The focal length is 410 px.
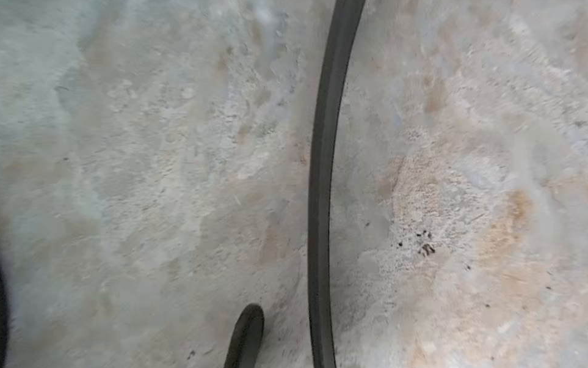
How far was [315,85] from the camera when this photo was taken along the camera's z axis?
7.47 inches

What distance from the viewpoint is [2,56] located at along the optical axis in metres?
0.226

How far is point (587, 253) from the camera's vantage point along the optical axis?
14.8 cm

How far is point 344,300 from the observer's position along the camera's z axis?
17.0cm

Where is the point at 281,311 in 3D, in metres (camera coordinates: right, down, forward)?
(-0.005, 0.051, 0.175)

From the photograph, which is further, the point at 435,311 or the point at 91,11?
the point at 91,11

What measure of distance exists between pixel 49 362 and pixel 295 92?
0.150m

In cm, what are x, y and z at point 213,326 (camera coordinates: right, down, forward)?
(-3.3, 5.7, 18.1)

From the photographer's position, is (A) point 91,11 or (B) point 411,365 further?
(A) point 91,11

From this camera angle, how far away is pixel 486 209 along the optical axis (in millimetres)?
162

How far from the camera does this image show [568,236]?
15.1cm

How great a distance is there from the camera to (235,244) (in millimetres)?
186

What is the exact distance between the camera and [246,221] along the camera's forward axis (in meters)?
0.186

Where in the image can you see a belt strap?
(323, 178)

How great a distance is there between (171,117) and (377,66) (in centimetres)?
9.2

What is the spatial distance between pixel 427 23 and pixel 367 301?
11.7 centimetres

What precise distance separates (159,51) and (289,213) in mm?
90

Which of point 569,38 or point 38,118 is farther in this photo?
point 38,118
